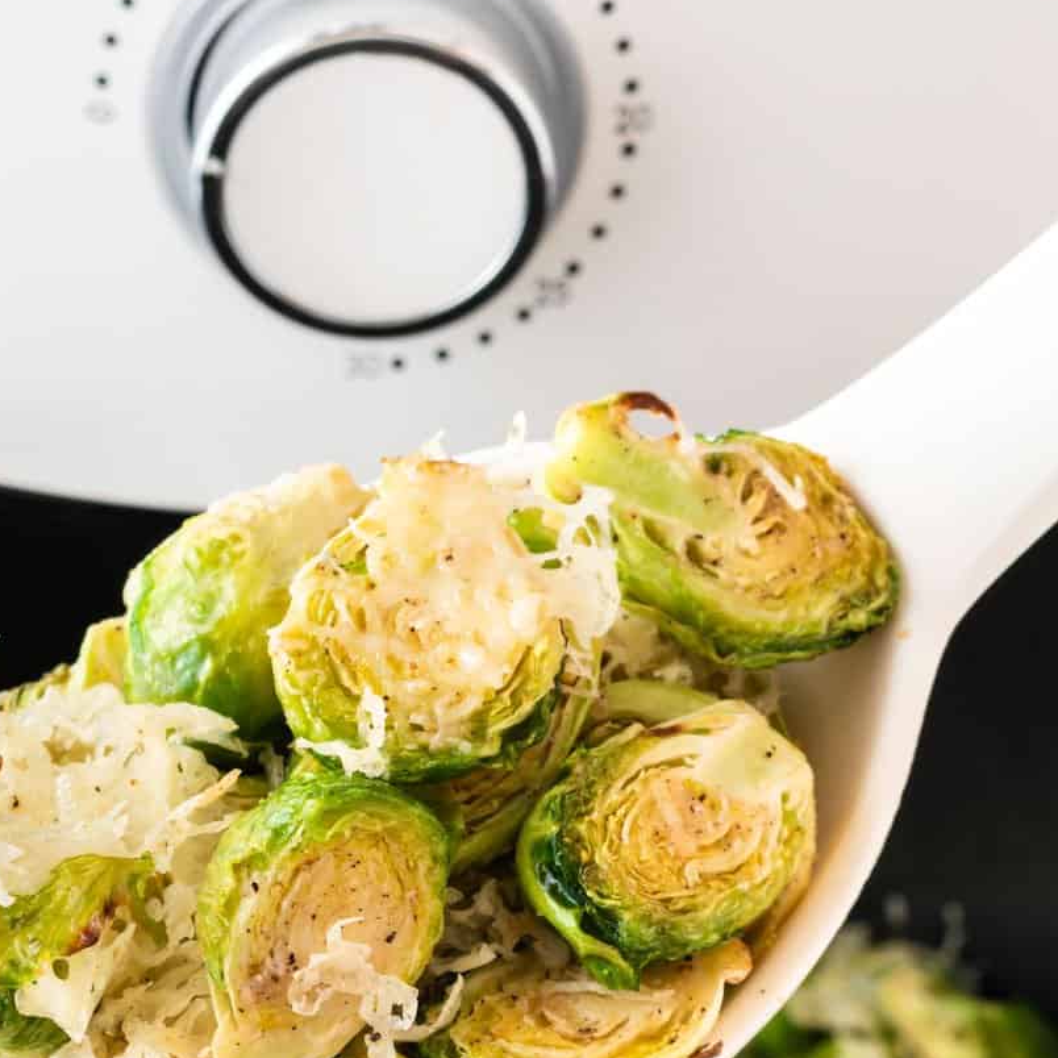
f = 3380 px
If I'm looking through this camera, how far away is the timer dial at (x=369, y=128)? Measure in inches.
15.3 in, roughly.
